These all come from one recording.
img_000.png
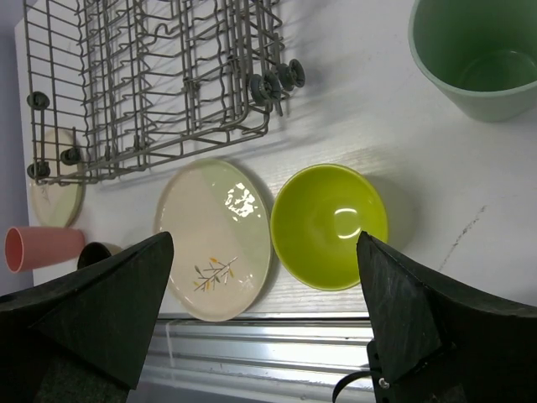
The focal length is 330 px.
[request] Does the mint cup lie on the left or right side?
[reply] right
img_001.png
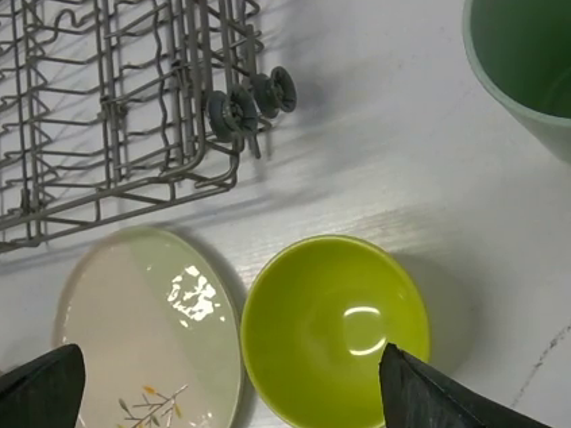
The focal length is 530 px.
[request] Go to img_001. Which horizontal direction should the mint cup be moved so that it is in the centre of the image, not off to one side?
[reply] left
